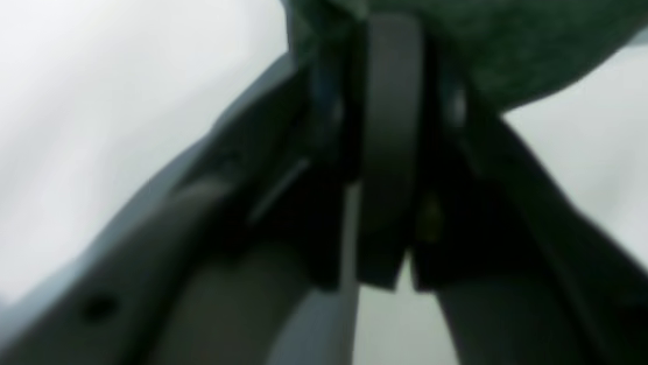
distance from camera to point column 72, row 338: 2.4 inches
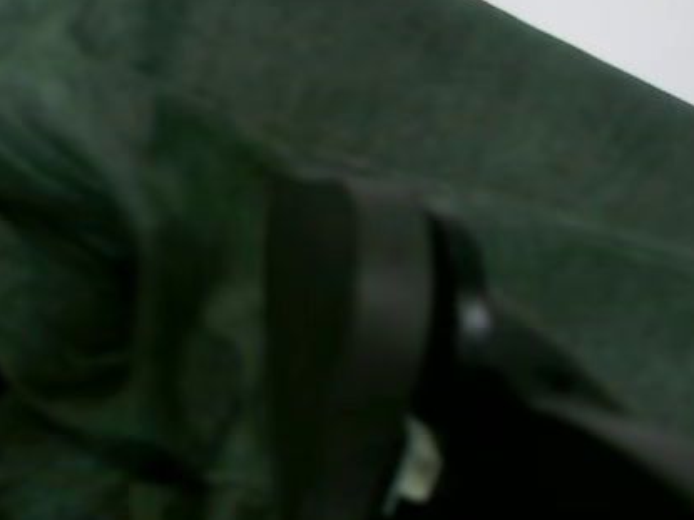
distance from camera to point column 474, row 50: 6.9 inches
